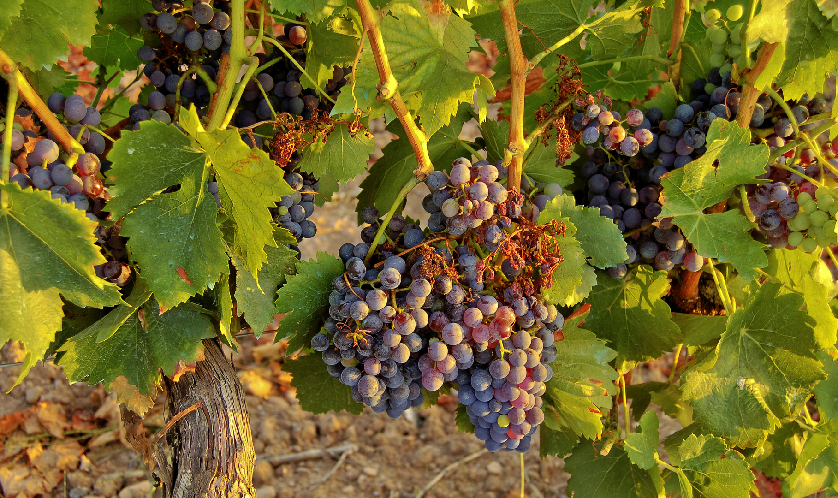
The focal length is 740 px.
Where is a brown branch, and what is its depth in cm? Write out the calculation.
Location: (749, 86)
Edges: (739, 125), (767, 44)
Span in pixels = √((767 − 739)² + (125 − 44)²) = 86 px
True span ≈ 6.1 cm
Distance = focal length × true span ÷ span in pixels = 740 × 6.1 ÷ 86 = 52.5 cm
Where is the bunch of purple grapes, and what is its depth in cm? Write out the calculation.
Location: (442, 318)
Edges: (375, 208), (518, 449)
Span in pixels = √((518 − 375)² + (449 − 208)²) = 280 px
True span ≈ 19.5 cm
Distance = focal length × true span ÷ span in pixels = 740 × 19.5 ÷ 280 = 51.5 cm
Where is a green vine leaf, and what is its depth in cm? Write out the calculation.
Location: (757, 370)
Edges: (716, 433), (800, 298)
Span in pixels = √((800 − 716)² + (433 − 298)²) = 159 px
True span ≈ 12.1 cm
Distance = focal length × true span ÷ span in pixels = 740 × 12.1 ÷ 159 = 56.3 cm
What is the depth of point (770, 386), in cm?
56.8
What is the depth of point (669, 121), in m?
0.575
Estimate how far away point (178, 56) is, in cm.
57.2
